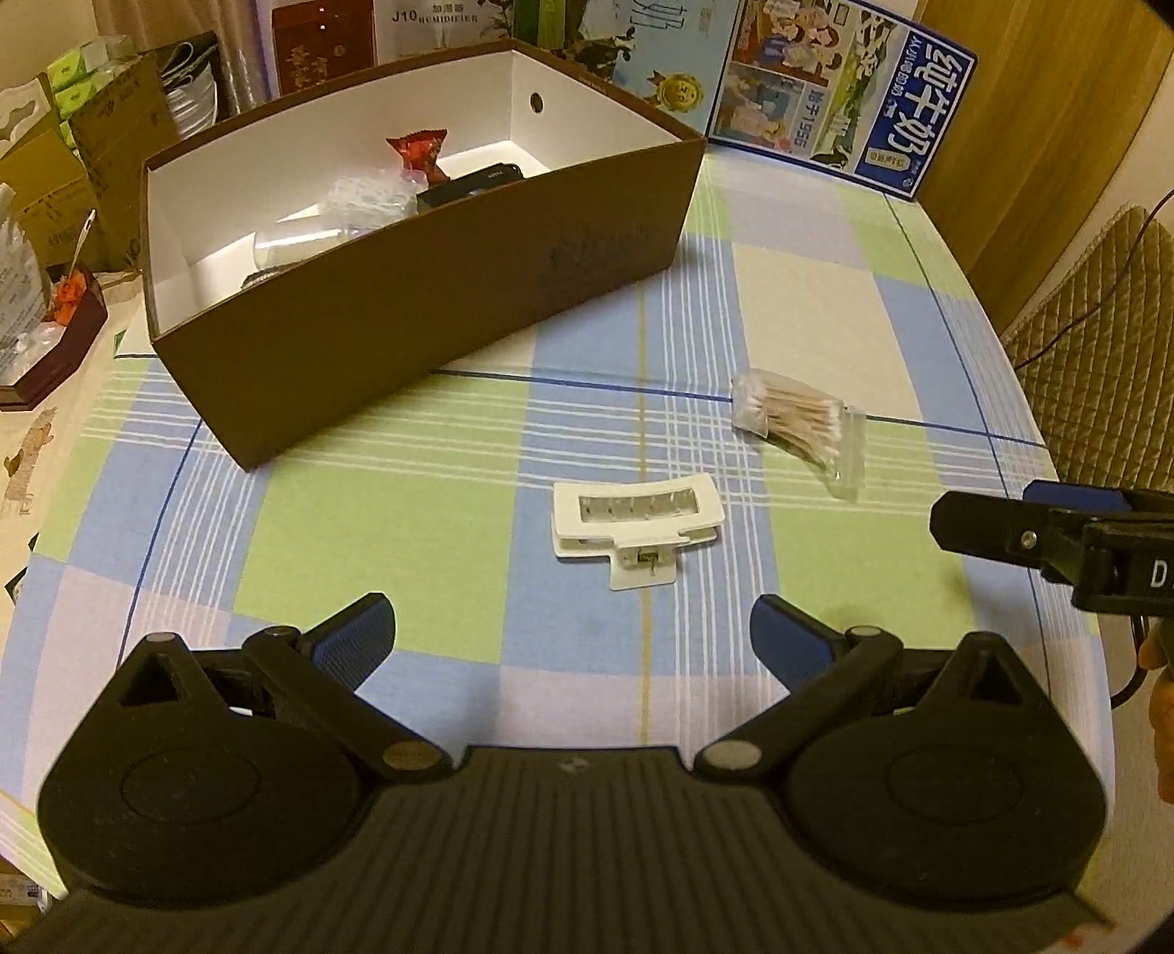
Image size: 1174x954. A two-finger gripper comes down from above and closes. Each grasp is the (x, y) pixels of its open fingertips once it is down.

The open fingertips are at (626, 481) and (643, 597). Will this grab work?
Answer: Yes

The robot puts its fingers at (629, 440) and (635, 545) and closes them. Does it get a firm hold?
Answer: No

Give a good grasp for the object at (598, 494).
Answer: [[613, 467], [643, 614]]

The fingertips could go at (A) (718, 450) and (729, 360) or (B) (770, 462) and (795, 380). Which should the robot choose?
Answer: B

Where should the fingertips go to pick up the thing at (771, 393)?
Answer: [[794, 476], [804, 376]]

